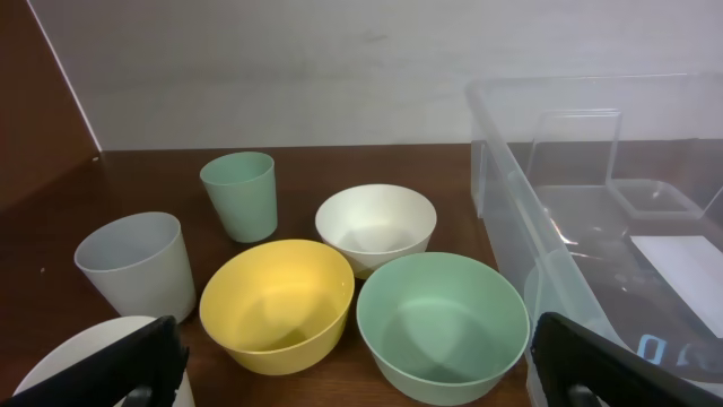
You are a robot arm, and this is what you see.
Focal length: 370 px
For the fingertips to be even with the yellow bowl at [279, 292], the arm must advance 18 centimetres.
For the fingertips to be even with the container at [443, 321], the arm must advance 16 centimetres.
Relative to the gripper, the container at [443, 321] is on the right.
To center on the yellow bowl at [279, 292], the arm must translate left.
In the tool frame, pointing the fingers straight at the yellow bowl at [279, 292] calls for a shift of 7 centimetres left and 13 centimetres down.
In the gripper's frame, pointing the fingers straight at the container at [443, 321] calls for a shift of 7 centimetres right and 15 centimetres down.
